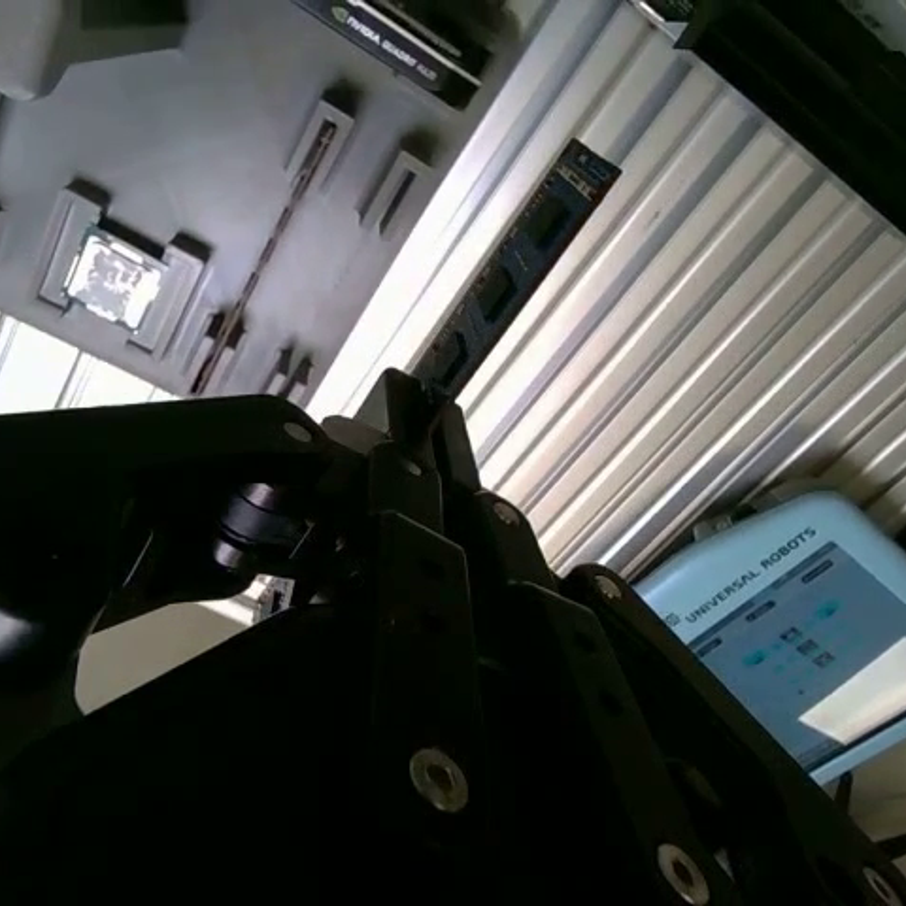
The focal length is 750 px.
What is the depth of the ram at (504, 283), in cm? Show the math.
Real size ≈ 5.2 cm
Endpoints: (434, 382), (596, 155)
Size in the image = √((596 − 434)² + (382 − 155)²) = 279 px
Depth = focal length × real size ÷ size in the image = 750 × 5.2 ÷ 279 = 14.0 cm
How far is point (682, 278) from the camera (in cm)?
34.2
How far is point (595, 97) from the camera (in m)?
0.302
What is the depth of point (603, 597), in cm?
11.5
